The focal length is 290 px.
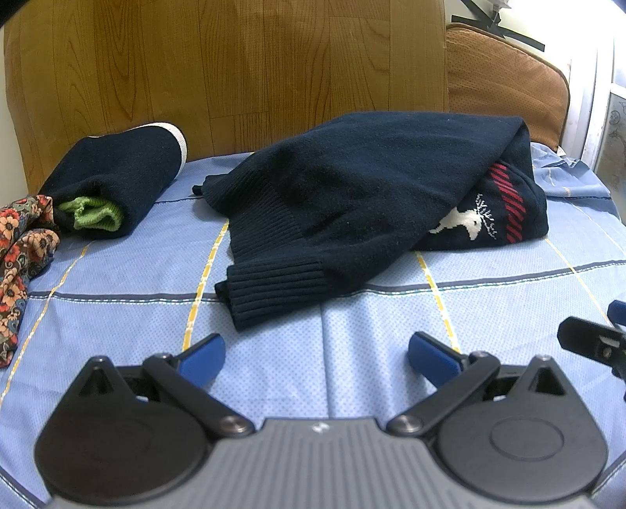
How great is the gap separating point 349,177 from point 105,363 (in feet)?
0.55

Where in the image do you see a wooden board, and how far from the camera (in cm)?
[235,58], 29.5 cm

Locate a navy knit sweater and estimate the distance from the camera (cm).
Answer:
[352,195], 17.9 cm

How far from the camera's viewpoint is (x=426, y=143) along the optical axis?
0.19 metres

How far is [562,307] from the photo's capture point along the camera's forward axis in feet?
0.49

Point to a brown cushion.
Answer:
(505,78)

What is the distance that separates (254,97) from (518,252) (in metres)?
0.35

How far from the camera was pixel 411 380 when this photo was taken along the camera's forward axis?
0.12 meters

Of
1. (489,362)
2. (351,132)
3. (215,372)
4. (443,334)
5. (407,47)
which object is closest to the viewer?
(489,362)

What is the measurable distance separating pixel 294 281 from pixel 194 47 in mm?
349

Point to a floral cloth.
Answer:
(24,250)

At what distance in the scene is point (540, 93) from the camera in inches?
14.16

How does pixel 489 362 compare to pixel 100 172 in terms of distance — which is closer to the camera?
pixel 489 362

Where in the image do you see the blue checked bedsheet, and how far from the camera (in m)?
(117,282), 0.174 m

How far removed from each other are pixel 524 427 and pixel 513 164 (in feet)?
0.80

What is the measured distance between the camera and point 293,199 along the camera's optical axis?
0.659ft

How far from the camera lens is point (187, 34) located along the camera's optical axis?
259mm

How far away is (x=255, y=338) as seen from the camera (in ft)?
0.46

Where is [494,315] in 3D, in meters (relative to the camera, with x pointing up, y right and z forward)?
(-0.028, 0.103, 0.148)

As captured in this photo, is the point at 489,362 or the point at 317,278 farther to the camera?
the point at 317,278

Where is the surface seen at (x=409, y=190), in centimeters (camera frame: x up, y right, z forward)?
(4.8, 5.6, 17.3)

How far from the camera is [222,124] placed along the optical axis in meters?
0.35
